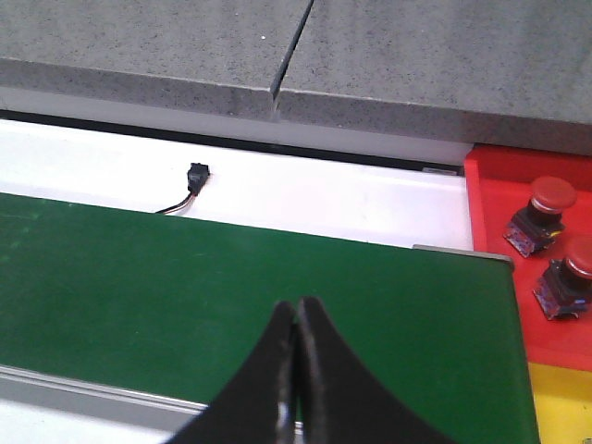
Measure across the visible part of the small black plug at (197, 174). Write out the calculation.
True size: about 3.7 cm
Endpoints: (190, 191), (203, 163)
Size in the image = sqrt((203 - 190)^2 + (191 - 163)^2) = 31 px
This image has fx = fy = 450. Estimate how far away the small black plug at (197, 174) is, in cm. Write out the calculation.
Distance = focal length * true size / size in the image = 450 * 3.7 / 31 = 53.7 cm
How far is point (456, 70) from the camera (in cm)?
51.0
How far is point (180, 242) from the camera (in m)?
0.373
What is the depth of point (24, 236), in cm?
38.0
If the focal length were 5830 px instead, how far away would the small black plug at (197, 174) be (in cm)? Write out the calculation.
Distance = focal length * true size / size in the image = 5830 * 3.7 / 31 = 695.8 cm
